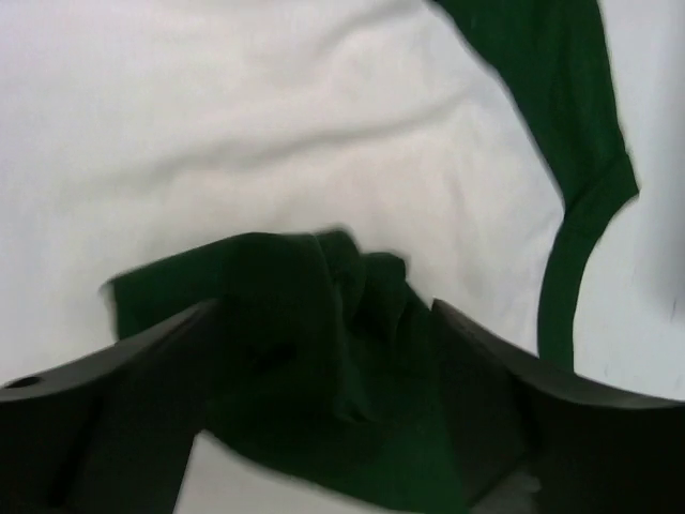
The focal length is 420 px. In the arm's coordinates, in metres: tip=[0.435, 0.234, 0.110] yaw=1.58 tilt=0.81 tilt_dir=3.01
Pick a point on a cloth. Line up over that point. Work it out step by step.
Cloth: at (346, 300)
Spot straight below the gripper: (316, 292)
Gap right in the picture ≈ 0.017 m
Gap up in the picture ≈ -0.007 m
Picture right, in the arm's axes = (cos(yaw), sin(yaw)) = (cos(1.58), sin(1.58)) = (-0.009, 1.000)
Picture up, in the arm's axes = (-sin(yaw), cos(yaw)) = (-1.000, -0.009)
Move = gap right * picture right + gap up * picture up = 0.017 * (-0.009, 1.000) + (-0.007) * (-1.000, -0.009) = (0.007, 0.017) m
New position = tip + move = (0.435, 0.234) + (0.007, 0.017) = (0.442, 0.251) m
Length of the move = sqrt(0.007^2 + 0.017^2) = 0.018 m
Lined up to begin with (within 0.02 m)? 0.018 < 0.02, so yes
